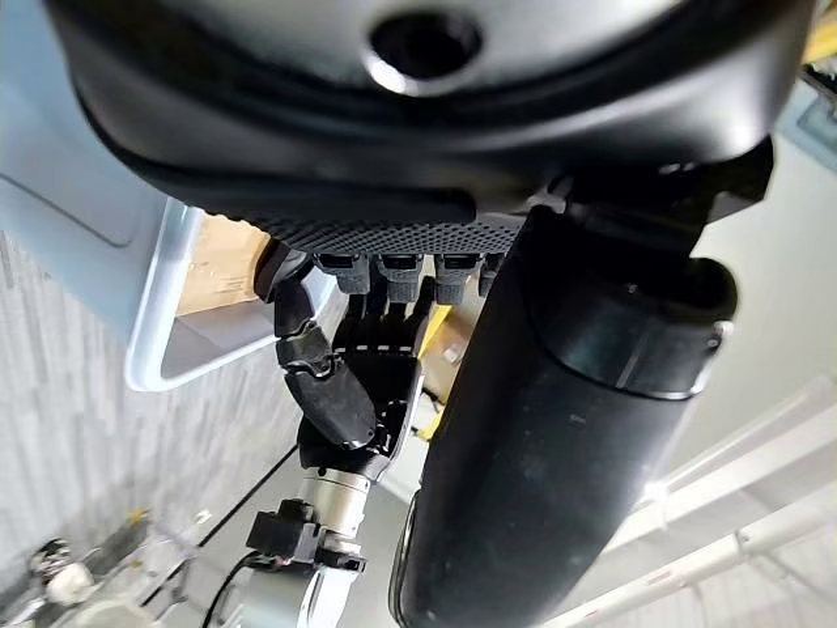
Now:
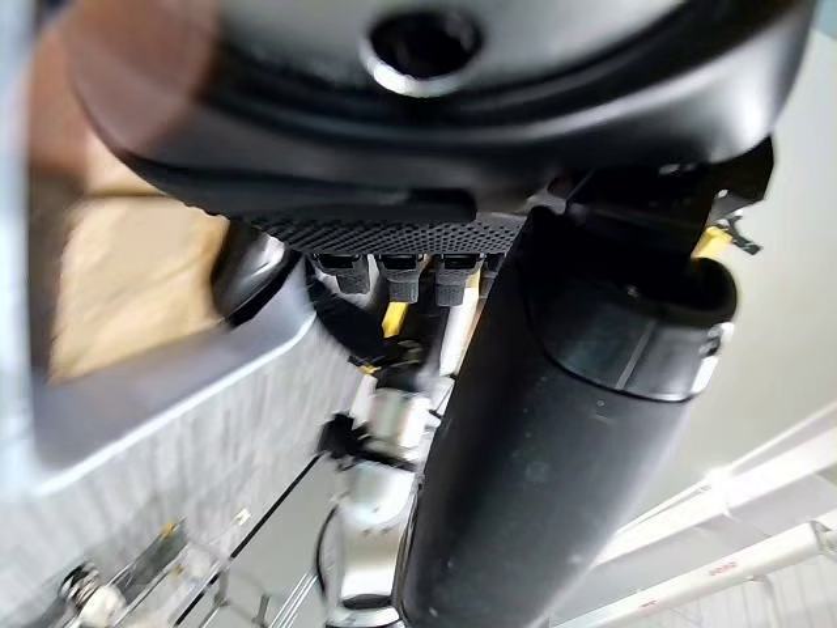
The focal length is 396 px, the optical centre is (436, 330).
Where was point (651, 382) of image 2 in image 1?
on the gripper
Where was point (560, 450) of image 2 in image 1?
on the gripper
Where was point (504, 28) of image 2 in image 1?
on the gripper
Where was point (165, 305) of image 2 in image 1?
[219, 276]
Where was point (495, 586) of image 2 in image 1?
moved
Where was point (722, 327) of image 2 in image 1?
on the gripper
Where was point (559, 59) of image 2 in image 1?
on the gripper
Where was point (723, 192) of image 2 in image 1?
on the gripper
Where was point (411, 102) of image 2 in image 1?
on the gripper
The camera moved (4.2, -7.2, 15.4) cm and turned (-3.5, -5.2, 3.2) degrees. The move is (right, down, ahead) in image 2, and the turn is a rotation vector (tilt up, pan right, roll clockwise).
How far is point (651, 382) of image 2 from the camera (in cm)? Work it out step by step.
Same point in image 1: it moves with the camera, so can't triangulate
Depth by eye ≈ 6.5 cm
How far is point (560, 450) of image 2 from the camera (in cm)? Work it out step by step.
Same point in image 1: it moves with the camera, so can't triangulate
Depth by eye ≈ 7.4 cm
